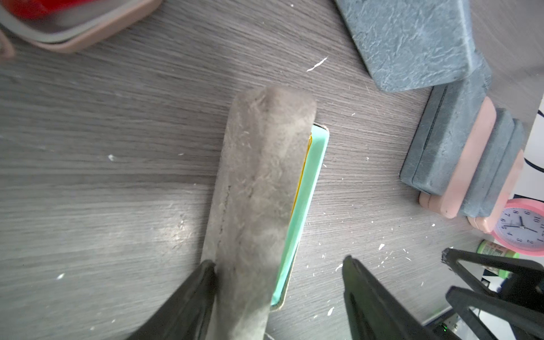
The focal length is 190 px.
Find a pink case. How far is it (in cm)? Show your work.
Location: (444, 204)
Endpoints: (434, 211), (489, 98)
Span in the image = √((489 − 434)² + (211 − 98)²) = 126 px
True span ≈ 16.0 cm
Depth = focal length × true span ÷ span in the image = 190 × 16.0 ÷ 126 = 24.1 cm
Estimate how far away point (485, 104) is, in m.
0.253
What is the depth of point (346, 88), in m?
0.178
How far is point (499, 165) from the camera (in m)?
0.317
